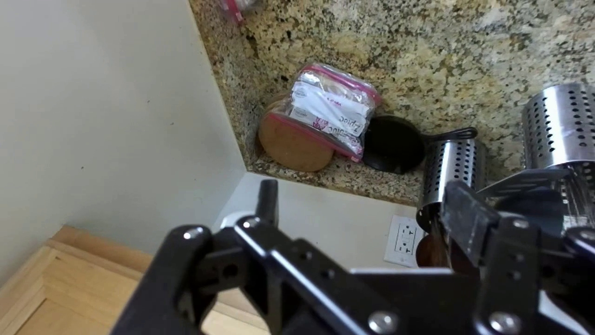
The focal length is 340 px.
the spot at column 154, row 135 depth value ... 557 millimetres
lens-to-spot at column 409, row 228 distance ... 698 millimetres
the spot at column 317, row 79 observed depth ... 665 millimetres
